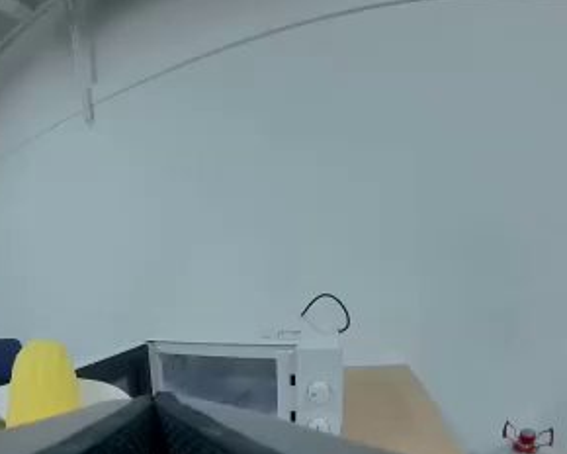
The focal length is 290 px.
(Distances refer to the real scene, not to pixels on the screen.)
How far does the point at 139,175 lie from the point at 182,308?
0.601m

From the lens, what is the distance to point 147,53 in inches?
47.21

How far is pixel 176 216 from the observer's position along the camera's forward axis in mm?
1120

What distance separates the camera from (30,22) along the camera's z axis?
1245 millimetres

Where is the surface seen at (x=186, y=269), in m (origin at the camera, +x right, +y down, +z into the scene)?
(-0.366, 0.164, 1.098)

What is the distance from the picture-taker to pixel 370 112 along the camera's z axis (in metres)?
1.075

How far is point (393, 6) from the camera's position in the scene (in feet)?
3.570

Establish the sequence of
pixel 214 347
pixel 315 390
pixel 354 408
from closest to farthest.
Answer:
pixel 315 390, pixel 214 347, pixel 354 408

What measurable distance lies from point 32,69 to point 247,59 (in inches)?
56.80

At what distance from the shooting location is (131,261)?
1.126 meters

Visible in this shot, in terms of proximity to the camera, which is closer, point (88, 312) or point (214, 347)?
point (214, 347)

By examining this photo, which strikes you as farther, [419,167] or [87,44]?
[87,44]

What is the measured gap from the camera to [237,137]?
111.7 centimetres

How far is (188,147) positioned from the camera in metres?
1.137

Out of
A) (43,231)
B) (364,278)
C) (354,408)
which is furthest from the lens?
(43,231)

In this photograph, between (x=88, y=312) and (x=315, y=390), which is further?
(x=88, y=312)

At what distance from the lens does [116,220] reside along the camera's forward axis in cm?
114.7

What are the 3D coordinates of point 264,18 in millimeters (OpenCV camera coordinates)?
(-17, -869, 1146)

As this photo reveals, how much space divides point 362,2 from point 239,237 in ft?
3.464

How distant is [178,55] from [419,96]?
0.978 meters

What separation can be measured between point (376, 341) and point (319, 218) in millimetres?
455

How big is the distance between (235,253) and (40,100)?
1497mm

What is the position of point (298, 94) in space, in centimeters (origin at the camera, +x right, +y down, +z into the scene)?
(7.4, -48.6, 110.6)
